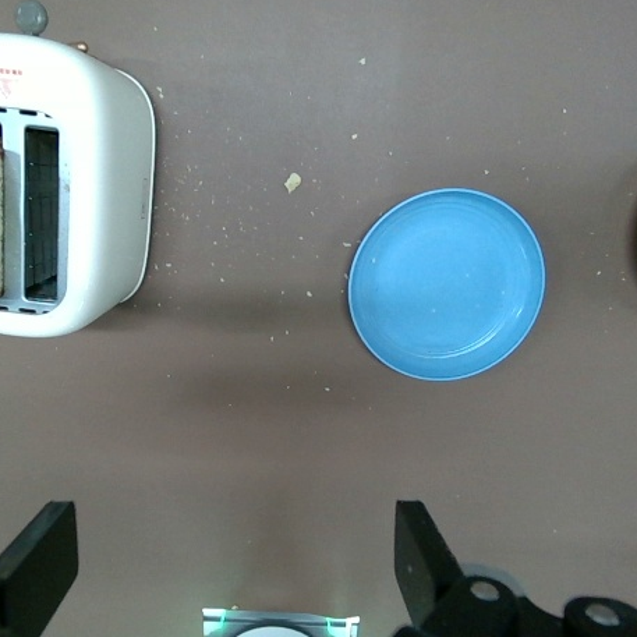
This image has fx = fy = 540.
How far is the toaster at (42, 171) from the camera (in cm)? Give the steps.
True span ≈ 21.5 cm
Edges: (42, 39), (42, 336)
Span in pixels = 336 - 39 = 297 px
Depth = focal length × true span / span in pixels = 540 × 21.5 / 297 = 39.1 cm
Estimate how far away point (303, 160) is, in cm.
53.9
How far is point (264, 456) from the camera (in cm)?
62.0
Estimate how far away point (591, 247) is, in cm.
55.4
